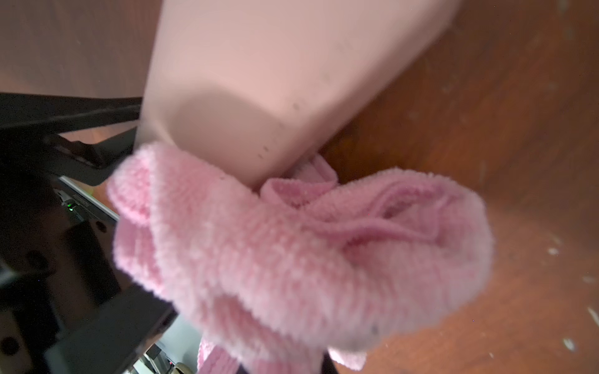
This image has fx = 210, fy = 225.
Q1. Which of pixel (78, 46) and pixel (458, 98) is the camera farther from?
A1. pixel (78, 46)

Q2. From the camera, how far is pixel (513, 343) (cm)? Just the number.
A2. 10.2

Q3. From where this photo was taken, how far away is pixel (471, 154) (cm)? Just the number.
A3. 7.5

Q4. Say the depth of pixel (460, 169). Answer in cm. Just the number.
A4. 7.9

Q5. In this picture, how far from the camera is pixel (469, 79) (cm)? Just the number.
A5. 6.6

